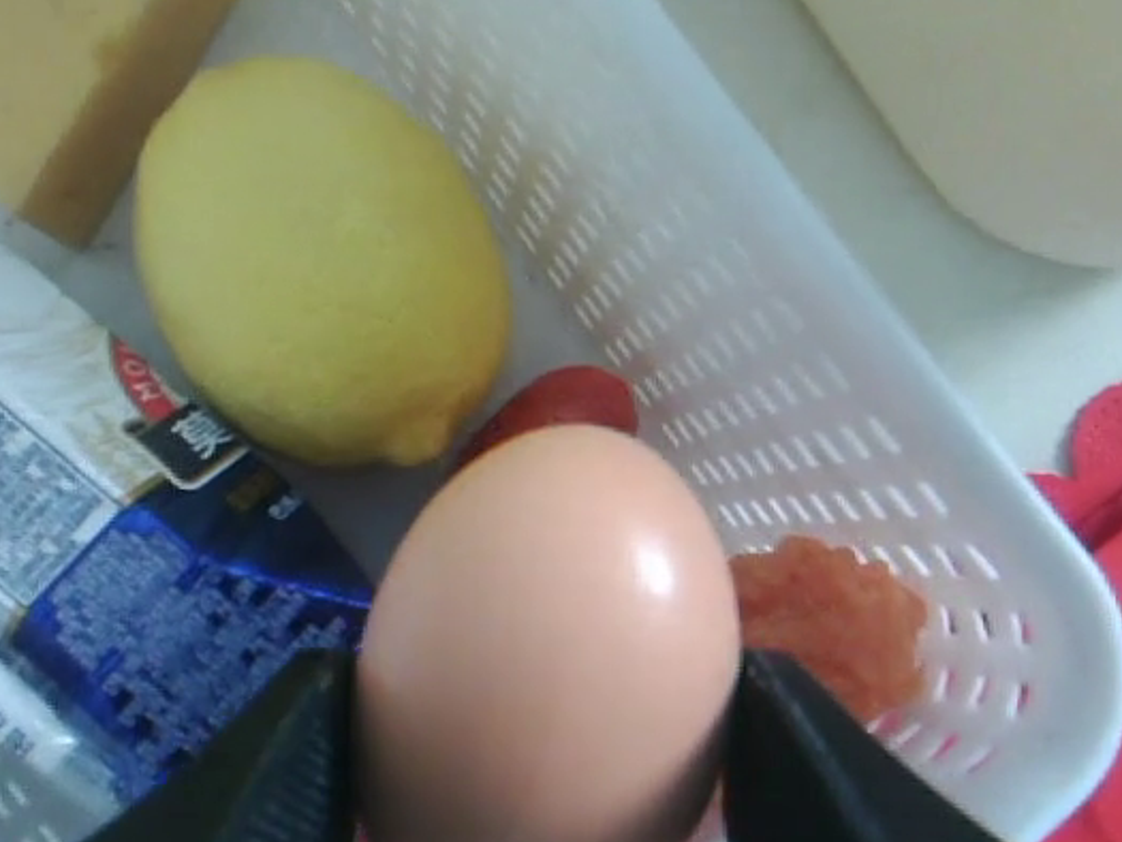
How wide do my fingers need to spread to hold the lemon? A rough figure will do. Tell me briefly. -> The breadth of the lemon is about 0.06 metres.
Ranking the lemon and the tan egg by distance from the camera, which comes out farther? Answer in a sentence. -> Between the lemon and the tan egg, the one lying at greater depth is the lemon.
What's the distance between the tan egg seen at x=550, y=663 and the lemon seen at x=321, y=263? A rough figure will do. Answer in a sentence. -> From the tan egg seen at x=550, y=663 to the lemon seen at x=321, y=263 it is 0.08 metres.
